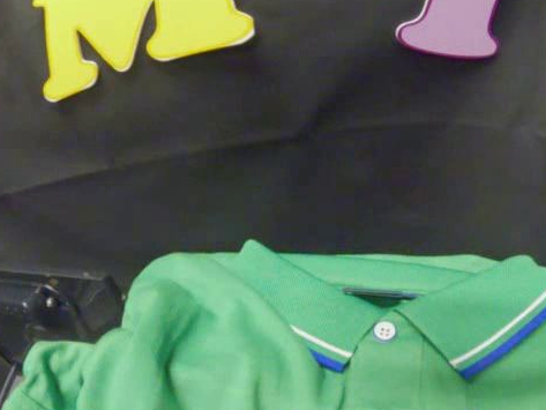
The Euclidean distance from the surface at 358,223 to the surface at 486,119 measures 0.277 meters.
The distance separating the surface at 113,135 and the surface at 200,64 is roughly 0.195 meters.
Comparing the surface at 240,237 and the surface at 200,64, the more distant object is the surface at 240,237.
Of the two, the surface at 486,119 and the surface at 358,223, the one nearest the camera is the surface at 486,119.
